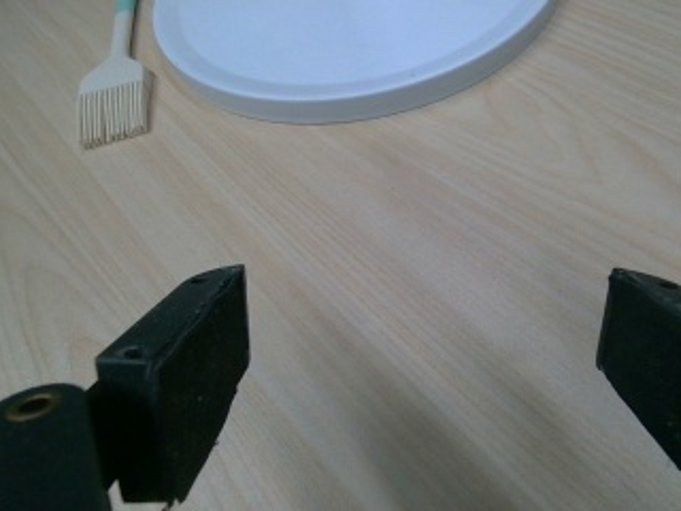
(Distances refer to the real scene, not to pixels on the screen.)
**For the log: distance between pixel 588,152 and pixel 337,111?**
9.6cm.

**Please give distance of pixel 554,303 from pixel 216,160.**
13.9cm.

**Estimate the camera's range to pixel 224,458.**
12.9cm.

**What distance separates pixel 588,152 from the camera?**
15.9cm.

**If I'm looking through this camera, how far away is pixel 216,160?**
19.2cm.

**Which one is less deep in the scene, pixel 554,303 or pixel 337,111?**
Pixel 554,303.

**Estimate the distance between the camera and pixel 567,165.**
15.8cm.

